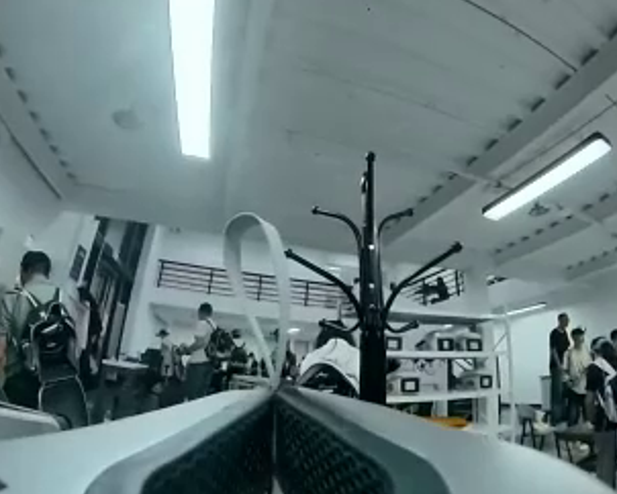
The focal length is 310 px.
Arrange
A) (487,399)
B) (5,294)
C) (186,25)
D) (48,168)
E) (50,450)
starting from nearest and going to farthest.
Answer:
(50,450), (186,25), (5,294), (48,168), (487,399)

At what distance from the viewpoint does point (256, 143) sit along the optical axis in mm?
2273

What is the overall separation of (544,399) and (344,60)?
5167mm

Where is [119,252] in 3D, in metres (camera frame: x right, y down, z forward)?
(-2.524, 0.084, 3.677)

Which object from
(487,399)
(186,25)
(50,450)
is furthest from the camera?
(487,399)

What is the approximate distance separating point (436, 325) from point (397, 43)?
2.90 metres

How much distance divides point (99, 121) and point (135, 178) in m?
0.84

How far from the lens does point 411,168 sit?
8.133 feet

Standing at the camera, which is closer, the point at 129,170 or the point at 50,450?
the point at 50,450

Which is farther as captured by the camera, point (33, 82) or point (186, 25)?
point (33, 82)

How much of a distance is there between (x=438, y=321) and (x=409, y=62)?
8.779ft

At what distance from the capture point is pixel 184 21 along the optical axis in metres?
1.02

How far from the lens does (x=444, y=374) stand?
337.7cm

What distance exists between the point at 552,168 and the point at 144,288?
4.36m

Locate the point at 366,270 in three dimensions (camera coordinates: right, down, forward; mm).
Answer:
(130, 53, 686)

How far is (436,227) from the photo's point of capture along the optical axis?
3289 millimetres

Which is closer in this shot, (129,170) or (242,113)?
(242,113)

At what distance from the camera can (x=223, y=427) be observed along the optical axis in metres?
0.08

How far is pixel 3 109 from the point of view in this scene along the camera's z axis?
1.57 m

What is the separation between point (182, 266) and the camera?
3926 millimetres

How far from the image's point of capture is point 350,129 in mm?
2105

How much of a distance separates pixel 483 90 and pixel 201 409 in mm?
2211

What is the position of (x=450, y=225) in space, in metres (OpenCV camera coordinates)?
(1.540, -0.224, 3.217)
